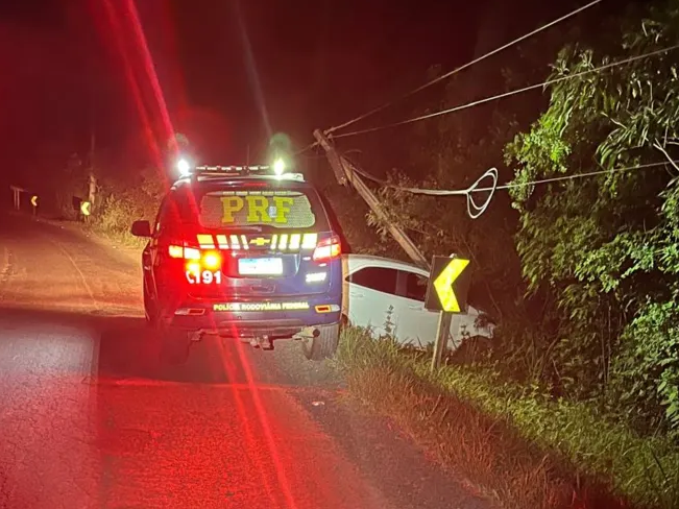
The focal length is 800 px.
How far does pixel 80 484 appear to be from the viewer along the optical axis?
4855 mm

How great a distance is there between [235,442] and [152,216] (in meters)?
24.9

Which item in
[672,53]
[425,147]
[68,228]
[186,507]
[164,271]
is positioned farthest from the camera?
[68,228]

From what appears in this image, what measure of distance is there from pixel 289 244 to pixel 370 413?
1869 mm

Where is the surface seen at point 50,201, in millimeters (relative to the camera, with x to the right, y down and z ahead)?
(-18532, -3386, 49976)

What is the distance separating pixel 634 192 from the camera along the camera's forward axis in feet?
21.8

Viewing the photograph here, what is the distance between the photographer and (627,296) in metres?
7.28

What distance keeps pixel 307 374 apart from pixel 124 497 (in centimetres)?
383

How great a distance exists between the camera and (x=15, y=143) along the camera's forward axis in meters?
62.0

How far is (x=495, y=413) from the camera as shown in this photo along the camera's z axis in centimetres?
738

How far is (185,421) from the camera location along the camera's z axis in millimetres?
6322

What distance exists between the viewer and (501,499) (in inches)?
195

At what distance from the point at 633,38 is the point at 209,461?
4.20 m

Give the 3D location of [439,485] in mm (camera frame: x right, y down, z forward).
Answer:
(641, 1490, 5236)

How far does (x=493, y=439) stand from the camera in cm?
595

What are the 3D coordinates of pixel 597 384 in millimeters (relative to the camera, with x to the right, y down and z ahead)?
(2569, 1302, 8274)

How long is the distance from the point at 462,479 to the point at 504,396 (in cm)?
298

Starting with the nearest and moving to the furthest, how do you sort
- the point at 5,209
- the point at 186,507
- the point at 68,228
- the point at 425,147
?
the point at 186,507 → the point at 425,147 → the point at 68,228 → the point at 5,209

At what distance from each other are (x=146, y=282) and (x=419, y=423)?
451 cm

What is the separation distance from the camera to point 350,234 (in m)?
17.3

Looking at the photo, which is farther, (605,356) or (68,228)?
(68,228)

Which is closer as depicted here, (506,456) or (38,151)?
(506,456)

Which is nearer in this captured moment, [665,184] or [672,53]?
[672,53]
